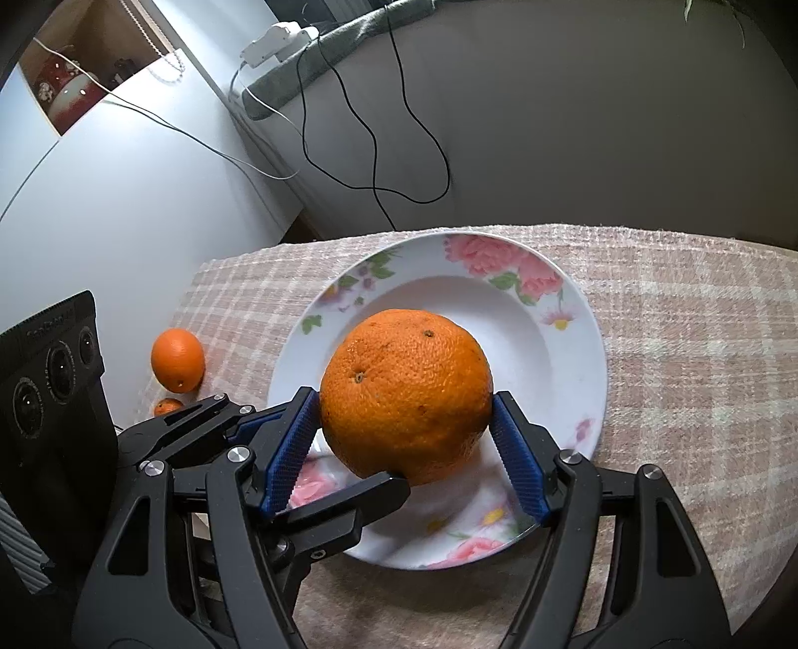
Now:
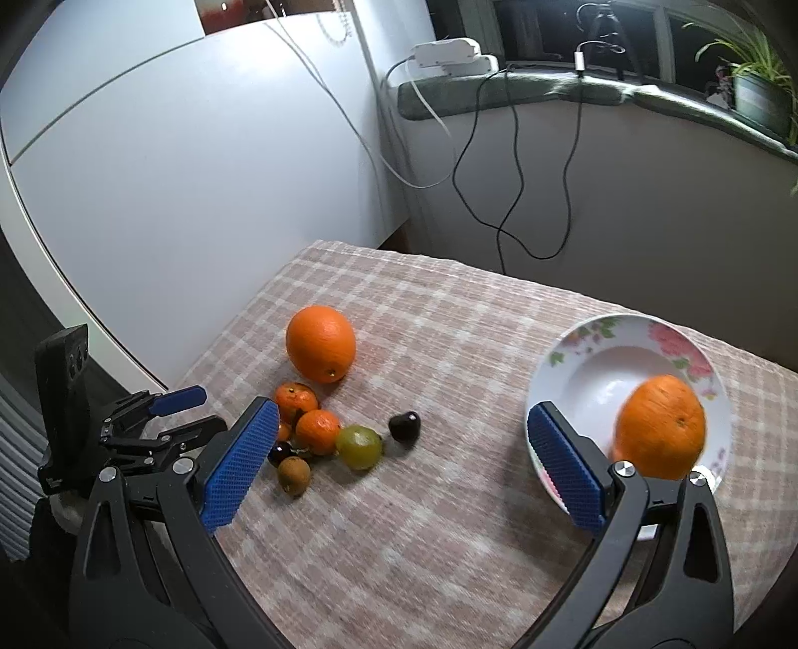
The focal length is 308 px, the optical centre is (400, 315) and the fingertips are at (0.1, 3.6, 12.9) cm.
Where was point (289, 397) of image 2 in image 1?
[159, 411]
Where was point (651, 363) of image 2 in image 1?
[463, 293]
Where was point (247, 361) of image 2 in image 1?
[156, 389]
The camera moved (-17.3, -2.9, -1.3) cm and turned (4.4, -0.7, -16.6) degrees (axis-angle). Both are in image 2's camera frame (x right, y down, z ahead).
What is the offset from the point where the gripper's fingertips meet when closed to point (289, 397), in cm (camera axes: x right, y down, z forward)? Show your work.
In image 1: (159, 411)
Lens distortion: too large to triangulate
Depth: about 24.5 cm
Right of the camera: about -9.6 cm
Down from the camera: about 7.0 cm
From the fingertips = (right, down, depth) - fingertips = (-9.6, 7.0, 24.5) - (0.1, 3.6, 12.9) = (-9.7, 3.4, 11.6) cm
Would the fingertips close on that exact spot? no
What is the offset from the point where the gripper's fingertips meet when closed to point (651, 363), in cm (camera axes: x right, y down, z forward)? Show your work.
In image 1: (463, 293)
Lens distortion: too large to triangulate
Depth: about 19.1 cm
Right of the camera: about 20.9 cm
Down from the camera: about 4.1 cm
From the fingertips = (right, down, depth) - fingertips = (20.9, 4.1, 19.1) - (0.1, 3.6, 12.9) = (20.8, 0.5, 6.2) cm
Would the fingertips close on that exact spot? no
